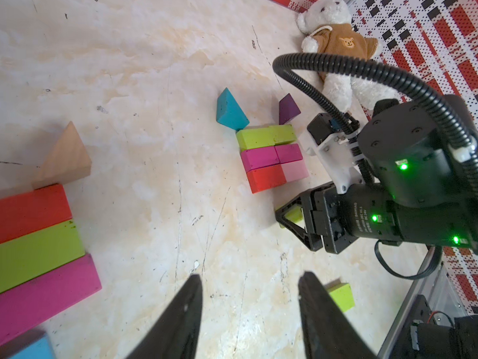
the red wooden block at (8, 218) lateral offset from jaws: left: 17.5 centimeters
viewer distance to the red wooden block at (8, 218): 15.9 centimeters
